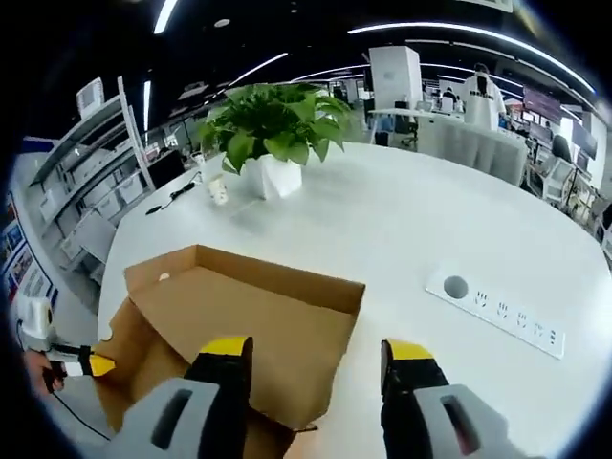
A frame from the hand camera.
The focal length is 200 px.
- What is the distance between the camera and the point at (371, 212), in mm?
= 398
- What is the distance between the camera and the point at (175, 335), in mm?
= 151
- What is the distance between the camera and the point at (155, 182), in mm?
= 1646
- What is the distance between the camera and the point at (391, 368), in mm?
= 75
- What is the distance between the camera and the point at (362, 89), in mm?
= 4217
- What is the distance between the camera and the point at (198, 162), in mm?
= 1169
